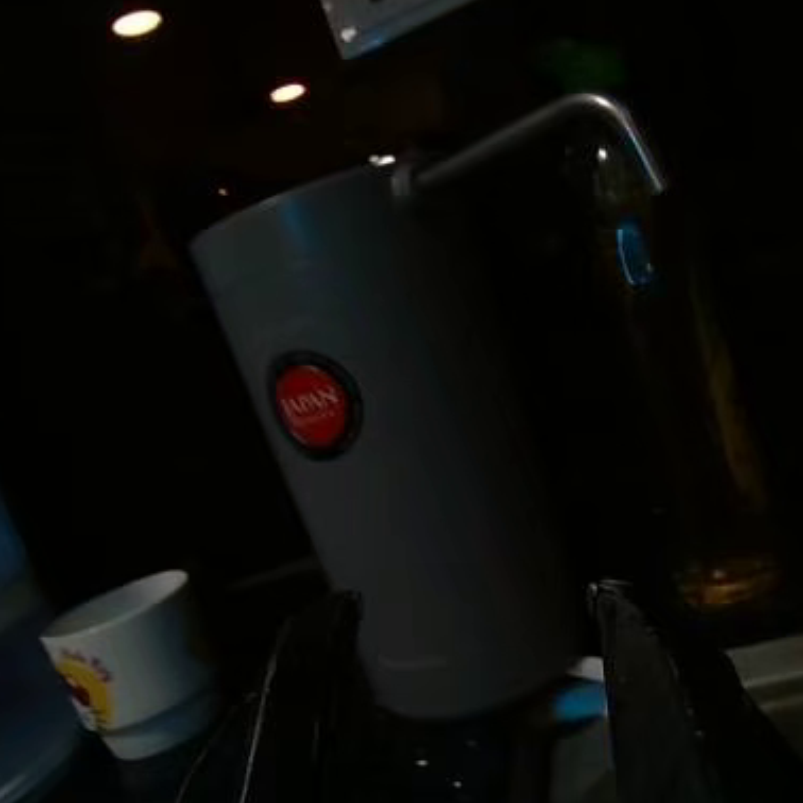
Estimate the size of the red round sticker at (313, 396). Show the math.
Real size ≈ 3.7 cm
Edges: (313, 364), (313, 449)
Size in the image = 449 - 364 = 85 px
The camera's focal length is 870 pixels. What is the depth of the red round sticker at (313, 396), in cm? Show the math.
Distance from the camera = focal length * real size / size in the image = 870 * 3.7 / 85 = 37.9 cm
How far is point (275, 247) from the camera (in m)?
0.355
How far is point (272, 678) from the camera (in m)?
0.087
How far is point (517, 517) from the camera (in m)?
0.389
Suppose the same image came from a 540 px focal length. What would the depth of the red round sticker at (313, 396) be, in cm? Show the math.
Distance from the camera = focal length * real size / size in the image = 540 * 3.7 / 85 = 23.5 cm
